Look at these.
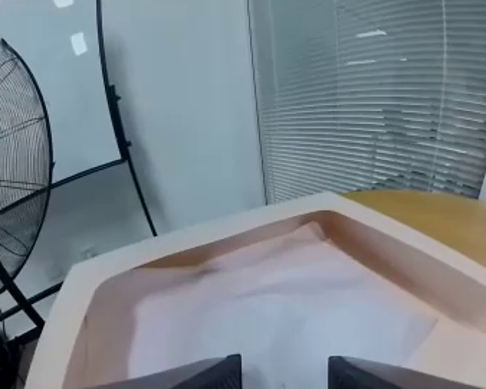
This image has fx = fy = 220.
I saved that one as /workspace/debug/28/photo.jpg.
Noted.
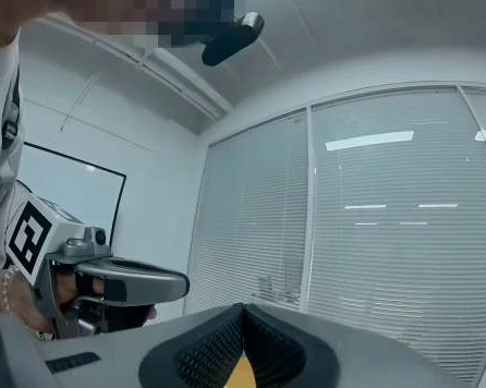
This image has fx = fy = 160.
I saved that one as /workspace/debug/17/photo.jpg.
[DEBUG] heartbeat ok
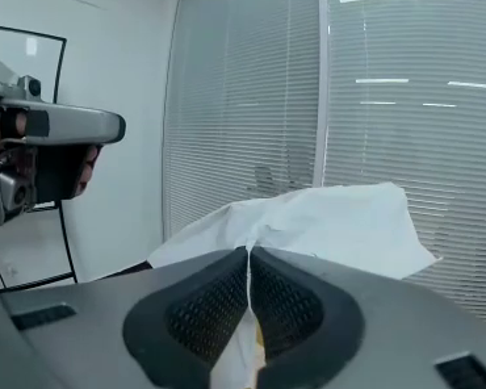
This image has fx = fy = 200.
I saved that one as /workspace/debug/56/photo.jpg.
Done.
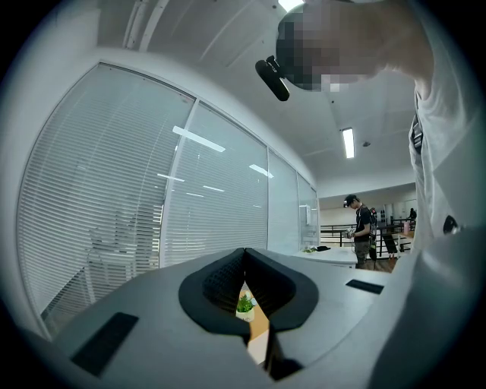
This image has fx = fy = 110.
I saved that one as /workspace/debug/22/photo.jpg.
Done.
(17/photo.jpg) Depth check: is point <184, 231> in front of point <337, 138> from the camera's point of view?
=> no
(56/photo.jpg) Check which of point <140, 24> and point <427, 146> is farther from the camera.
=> point <140, 24>
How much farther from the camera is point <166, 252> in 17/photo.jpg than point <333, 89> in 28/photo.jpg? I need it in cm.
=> 71.9 cm
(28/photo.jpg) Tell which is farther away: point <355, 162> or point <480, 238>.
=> point <355, 162>
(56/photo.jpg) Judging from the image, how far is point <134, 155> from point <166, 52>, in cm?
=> ~85.0 cm
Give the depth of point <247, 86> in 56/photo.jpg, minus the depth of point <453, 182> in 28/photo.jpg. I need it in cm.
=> 44.9 cm
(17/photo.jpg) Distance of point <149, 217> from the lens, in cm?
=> ~145.5 cm
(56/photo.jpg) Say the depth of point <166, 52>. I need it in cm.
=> ~122.1 cm
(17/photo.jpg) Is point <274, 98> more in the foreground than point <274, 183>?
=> no
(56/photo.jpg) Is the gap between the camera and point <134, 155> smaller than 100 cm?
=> no
